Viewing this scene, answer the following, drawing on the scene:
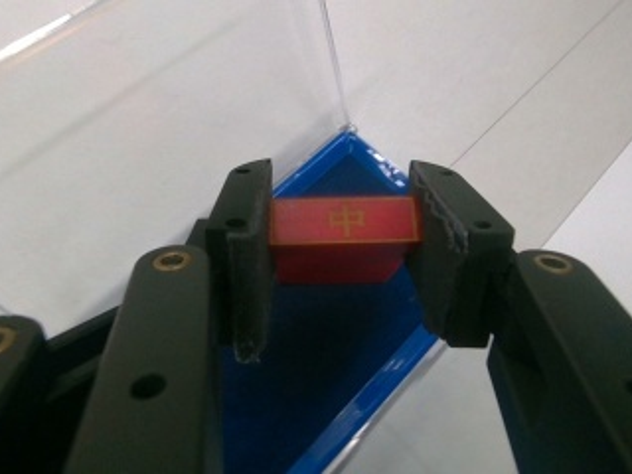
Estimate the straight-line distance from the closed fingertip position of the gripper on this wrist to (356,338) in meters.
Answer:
0.059

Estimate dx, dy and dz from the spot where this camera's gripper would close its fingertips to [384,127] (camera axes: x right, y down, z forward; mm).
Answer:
(29, -47, 96)

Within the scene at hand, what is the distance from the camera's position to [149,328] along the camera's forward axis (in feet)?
0.195

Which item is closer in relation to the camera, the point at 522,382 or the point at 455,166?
the point at 522,382

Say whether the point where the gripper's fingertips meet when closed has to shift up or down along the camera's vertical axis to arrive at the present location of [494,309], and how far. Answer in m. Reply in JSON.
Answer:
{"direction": "down", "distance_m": 0.018}

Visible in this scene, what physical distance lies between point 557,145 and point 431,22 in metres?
0.094

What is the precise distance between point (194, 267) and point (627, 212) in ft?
0.646

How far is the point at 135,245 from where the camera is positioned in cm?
17.5

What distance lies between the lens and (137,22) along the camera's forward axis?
224 mm

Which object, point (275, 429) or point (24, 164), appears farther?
point (24, 164)

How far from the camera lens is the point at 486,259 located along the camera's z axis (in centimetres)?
7.8

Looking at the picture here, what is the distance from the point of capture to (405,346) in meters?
0.148

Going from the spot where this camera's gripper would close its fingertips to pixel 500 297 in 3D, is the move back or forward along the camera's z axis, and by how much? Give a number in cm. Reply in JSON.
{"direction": "back", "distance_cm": 3.0}

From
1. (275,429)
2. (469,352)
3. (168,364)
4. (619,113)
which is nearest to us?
(168,364)

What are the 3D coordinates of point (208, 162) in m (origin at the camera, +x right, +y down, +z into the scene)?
(-0.048, -0.033, 0.192)

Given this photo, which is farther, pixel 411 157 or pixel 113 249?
pixel 411 157

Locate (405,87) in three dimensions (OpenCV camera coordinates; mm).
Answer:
(45, -74, 213)

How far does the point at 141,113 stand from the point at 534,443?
0.200 m

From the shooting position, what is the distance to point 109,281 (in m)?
0.168

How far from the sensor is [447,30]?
23.0cm

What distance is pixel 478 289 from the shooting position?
0.081 m

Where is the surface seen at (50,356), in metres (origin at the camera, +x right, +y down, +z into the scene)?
(-0.040, 0.018, 0.063)

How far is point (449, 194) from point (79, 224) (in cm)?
15.4

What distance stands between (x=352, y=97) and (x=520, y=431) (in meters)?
0.172

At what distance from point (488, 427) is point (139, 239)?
152 mm

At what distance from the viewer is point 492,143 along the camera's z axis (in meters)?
0.201

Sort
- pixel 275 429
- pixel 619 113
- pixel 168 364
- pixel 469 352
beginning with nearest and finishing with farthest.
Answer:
pixel 168 364
pixel 275 429
pixel 469 352
pixel 619 113
